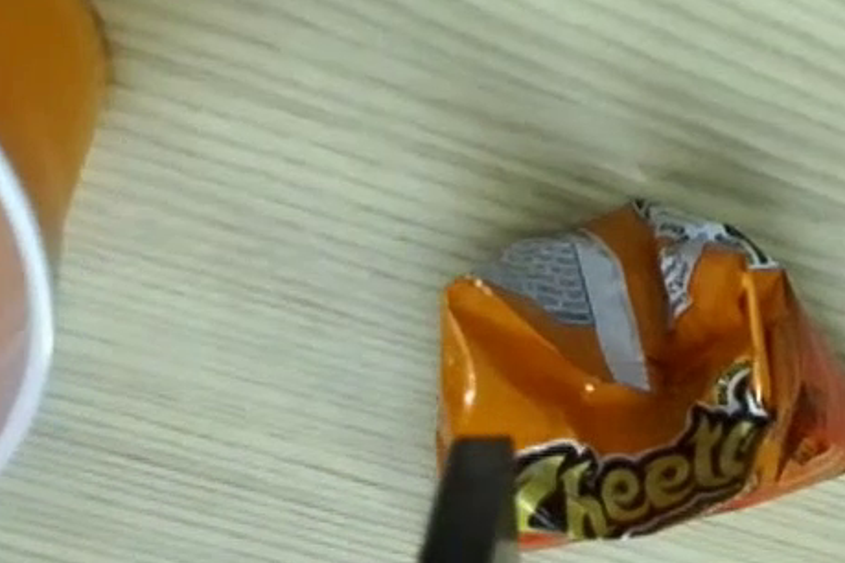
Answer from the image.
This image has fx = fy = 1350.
A gripper closing on the snack bag needs an opening of about 7.9 cm.
